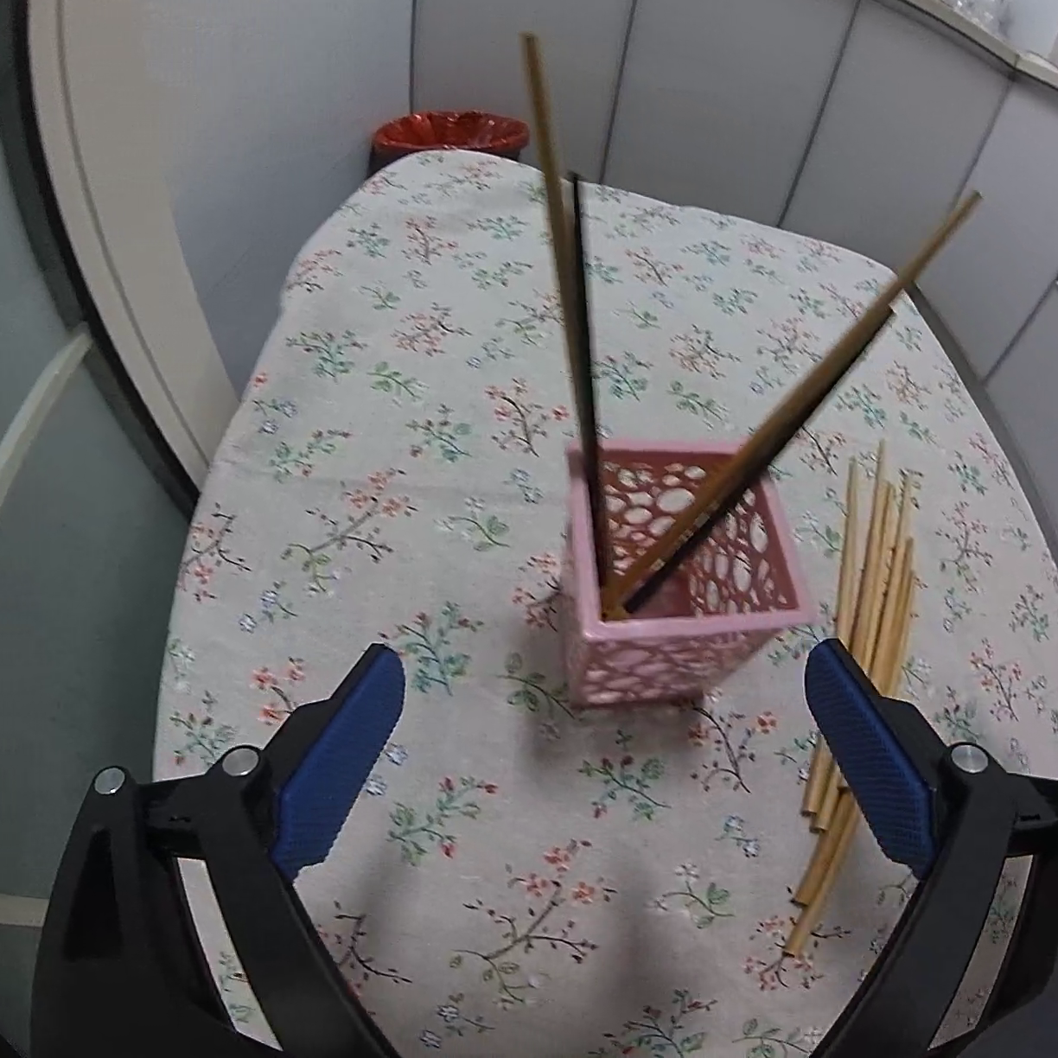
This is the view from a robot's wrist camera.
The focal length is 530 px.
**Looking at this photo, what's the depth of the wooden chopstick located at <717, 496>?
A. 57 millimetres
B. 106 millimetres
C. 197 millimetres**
C

